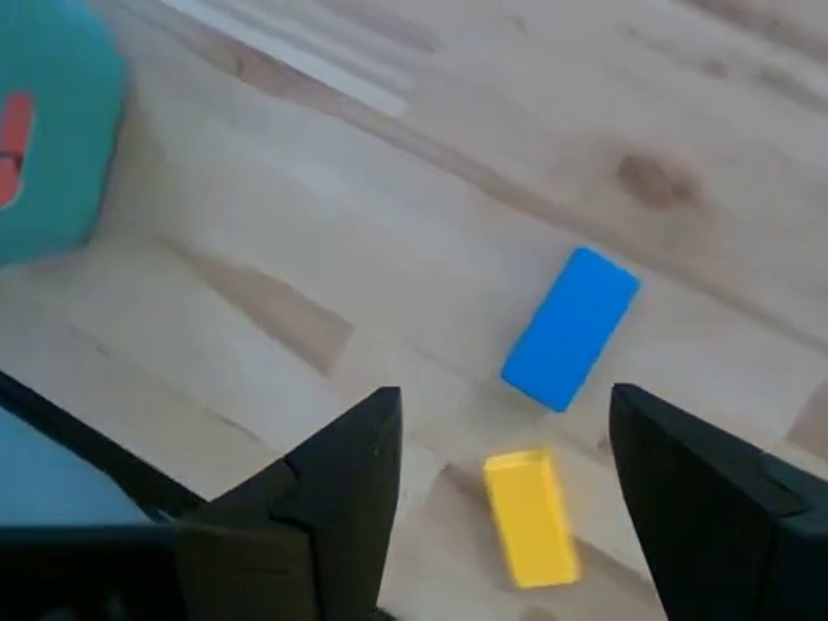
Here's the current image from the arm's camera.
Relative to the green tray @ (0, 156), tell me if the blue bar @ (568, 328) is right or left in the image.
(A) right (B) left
(A)
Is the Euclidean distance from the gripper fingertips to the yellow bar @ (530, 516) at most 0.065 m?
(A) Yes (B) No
(B)
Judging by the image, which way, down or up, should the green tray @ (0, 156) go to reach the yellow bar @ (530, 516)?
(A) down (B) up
(A)
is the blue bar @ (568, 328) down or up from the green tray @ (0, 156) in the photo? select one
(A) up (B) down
(B)
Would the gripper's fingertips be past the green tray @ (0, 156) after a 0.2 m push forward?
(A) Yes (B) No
(A)
